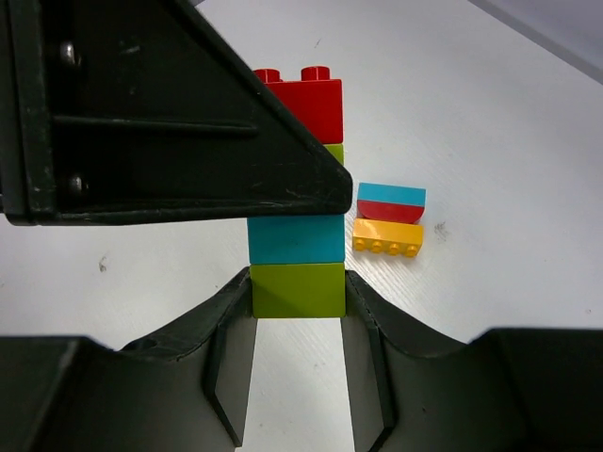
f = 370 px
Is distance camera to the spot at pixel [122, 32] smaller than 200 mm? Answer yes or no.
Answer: Yes.
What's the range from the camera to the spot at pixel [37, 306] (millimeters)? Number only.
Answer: 386
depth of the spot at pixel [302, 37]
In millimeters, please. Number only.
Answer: 491
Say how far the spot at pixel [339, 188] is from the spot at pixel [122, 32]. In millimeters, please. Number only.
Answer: 69
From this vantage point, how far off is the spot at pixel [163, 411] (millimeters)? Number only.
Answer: 55
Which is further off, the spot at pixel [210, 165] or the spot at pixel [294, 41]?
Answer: spot at pixel [294, 41]
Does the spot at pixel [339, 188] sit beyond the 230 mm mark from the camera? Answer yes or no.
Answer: No.
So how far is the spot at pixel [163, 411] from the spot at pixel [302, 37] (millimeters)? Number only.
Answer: 517
